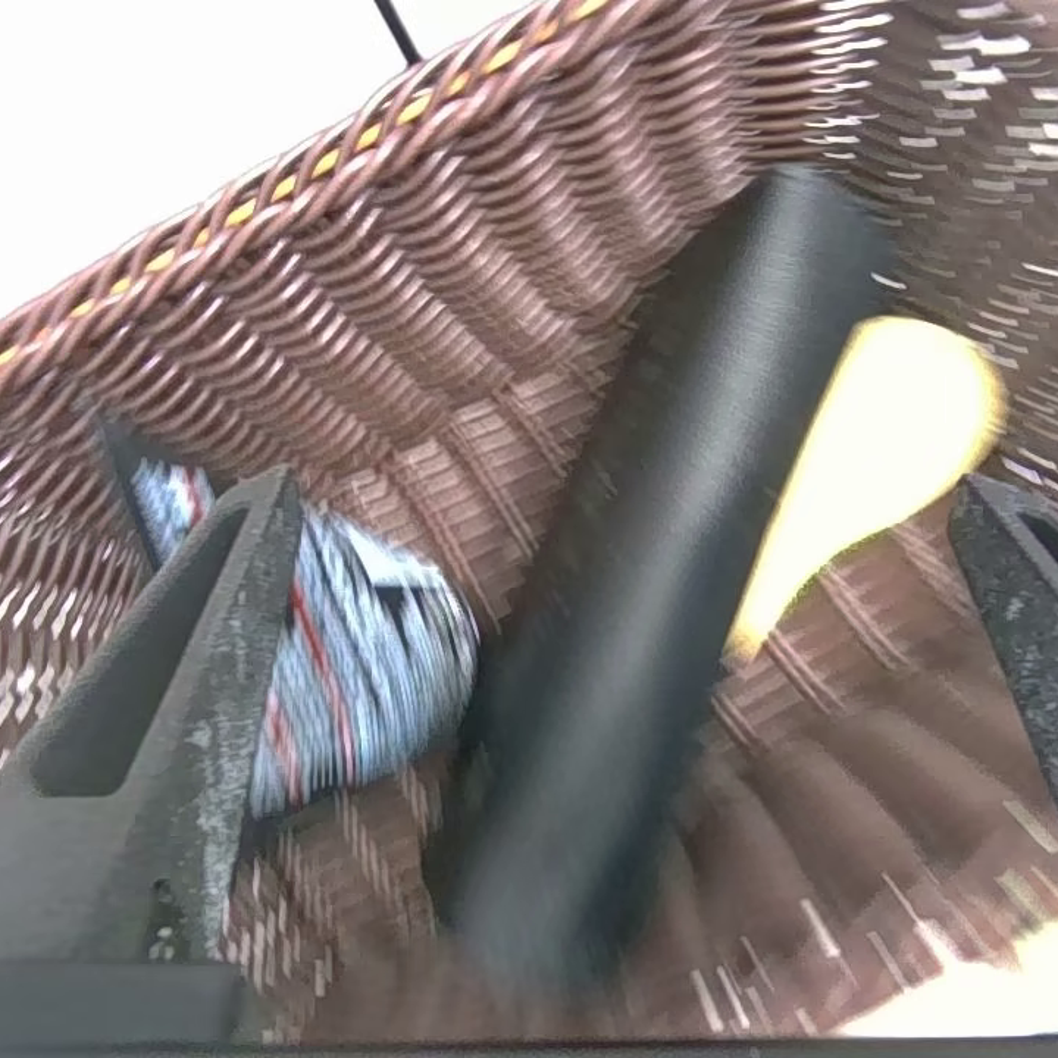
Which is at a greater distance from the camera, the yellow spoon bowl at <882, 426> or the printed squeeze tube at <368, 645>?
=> the yellow spoon bowl
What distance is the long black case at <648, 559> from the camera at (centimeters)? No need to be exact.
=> approx. 20 cm
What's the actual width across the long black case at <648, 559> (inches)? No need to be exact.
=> approx. 2 in
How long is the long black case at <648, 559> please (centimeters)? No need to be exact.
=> approx. 18 cm
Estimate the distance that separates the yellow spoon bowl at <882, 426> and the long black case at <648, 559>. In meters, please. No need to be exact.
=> approx. 0.07 m
